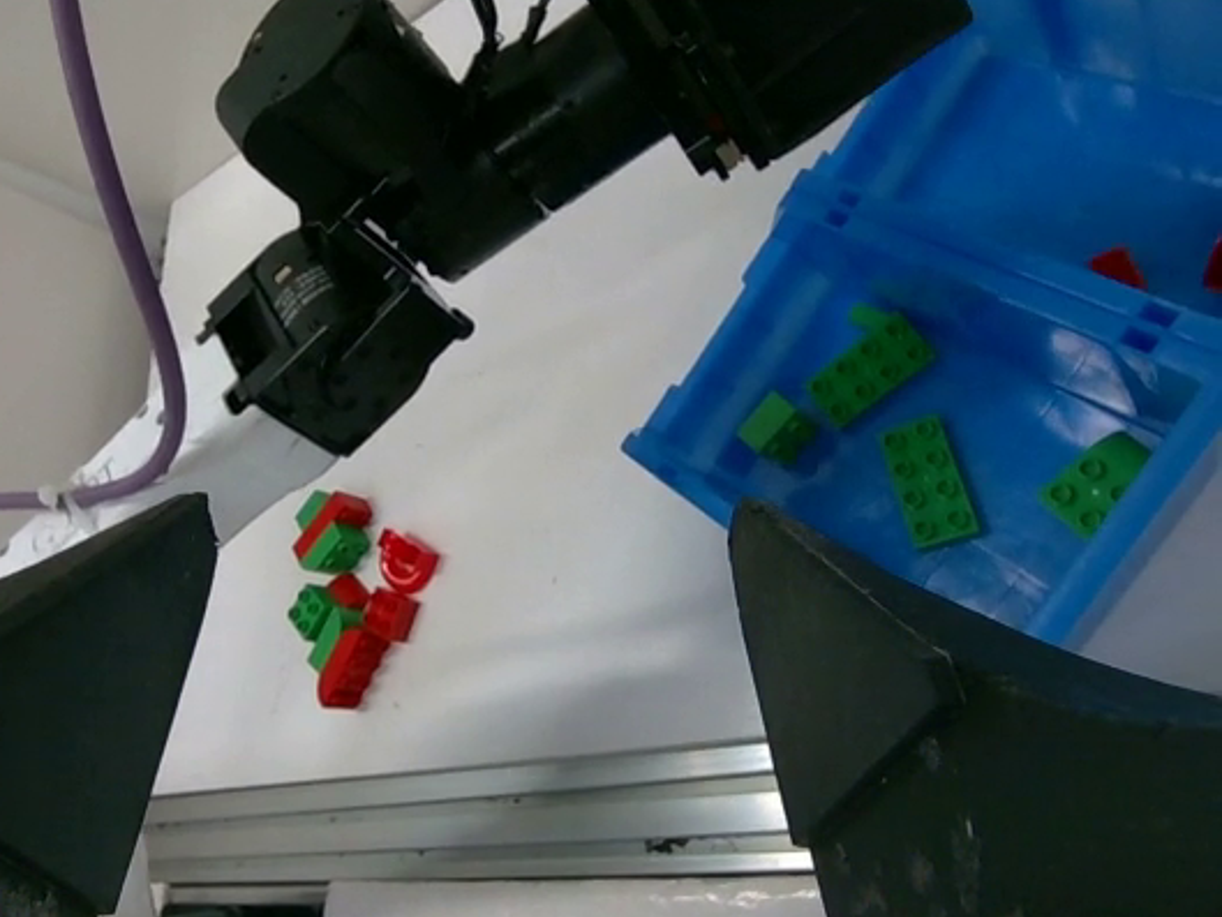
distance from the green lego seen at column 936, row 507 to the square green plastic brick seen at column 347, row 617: 16.4 in
